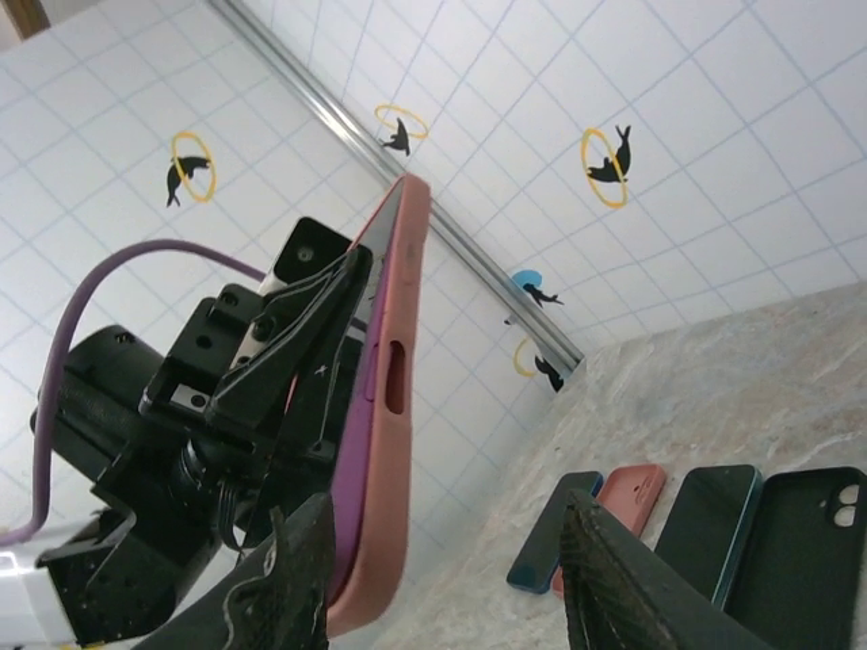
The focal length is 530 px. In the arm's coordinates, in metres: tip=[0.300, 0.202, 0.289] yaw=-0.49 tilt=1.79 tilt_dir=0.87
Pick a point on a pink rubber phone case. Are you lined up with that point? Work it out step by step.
Pink rubber phone case: pixel (384, 447)
Where the gripper would land, going straight down: below the picture
Gap right in the picture ≈ -0.007 m
Gap up in the picture ≈ 0.022 m
Picture right, in the arm's axes = (cos(yaw), sin(yaw)) = (cos(-0.49), sin(-0.49)) = (0.882, -0.471)
Picture up, in the arm's axes = (-sin(yaw), cos(yaw)) = (0.471, 0.882)
Move = gap right × picture right + gap up × picture up = -0.007 × (0.882, -0.471) + 0.022 × (0.471, 0.882) = (0.004, 0.023) m
Target = tip + move = (0.300, 0.202) + (0.004, 0.023) = (0.304, 0.225) m
Distance to move = √(0.004² + 0.023²) = 0.023 m
Lined up (within 0.02 m)? 0.023 ≥ 0.02, so no
